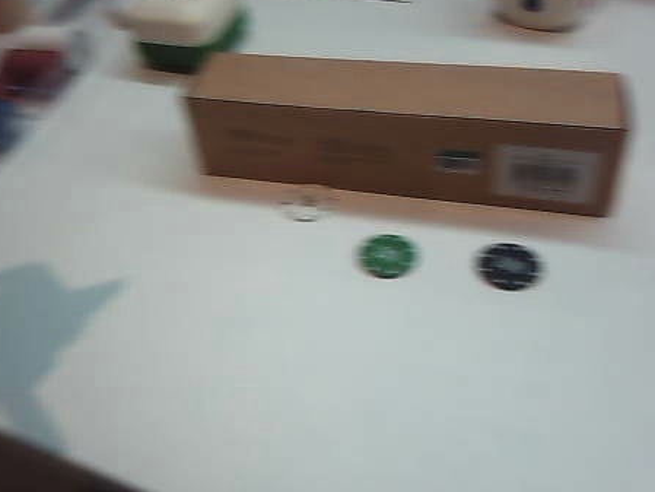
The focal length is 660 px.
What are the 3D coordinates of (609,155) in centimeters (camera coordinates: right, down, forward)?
(17.0, -5.4, 41.8)

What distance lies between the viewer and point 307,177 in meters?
0.491

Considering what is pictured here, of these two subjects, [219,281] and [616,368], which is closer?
[616,368]

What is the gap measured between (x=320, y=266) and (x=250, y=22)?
1.159ft

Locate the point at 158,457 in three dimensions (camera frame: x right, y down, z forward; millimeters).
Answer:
(-91, 113, 346)

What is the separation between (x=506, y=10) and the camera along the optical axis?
63.2 cm

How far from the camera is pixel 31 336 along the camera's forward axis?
41.2 centimetres

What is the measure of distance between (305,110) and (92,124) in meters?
0.229

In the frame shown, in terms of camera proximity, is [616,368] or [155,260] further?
[155,260]

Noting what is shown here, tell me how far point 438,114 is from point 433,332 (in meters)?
0.139

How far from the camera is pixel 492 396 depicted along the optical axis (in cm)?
36.0

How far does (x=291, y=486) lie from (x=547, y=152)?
0.842 feet

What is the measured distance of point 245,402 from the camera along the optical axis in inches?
14.47

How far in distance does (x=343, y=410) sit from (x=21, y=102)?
410 mm

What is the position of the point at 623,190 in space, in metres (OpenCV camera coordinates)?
(0.201, -0.037, 0.467)

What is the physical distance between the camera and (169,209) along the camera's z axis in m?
0.490

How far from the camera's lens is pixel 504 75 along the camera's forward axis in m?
0.456

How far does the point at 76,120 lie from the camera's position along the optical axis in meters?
0.583

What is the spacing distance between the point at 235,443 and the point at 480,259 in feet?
0.636

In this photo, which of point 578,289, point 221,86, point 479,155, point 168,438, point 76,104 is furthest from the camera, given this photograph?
point 76,104

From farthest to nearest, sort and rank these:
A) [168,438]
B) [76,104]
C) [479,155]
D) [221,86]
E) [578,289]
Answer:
1. [76,104]
2. [221,86]
3. [479,155]
4. [578,289]
5. [168,438]

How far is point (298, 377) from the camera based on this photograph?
1.238ft

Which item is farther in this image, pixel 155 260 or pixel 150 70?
pixel 150 70
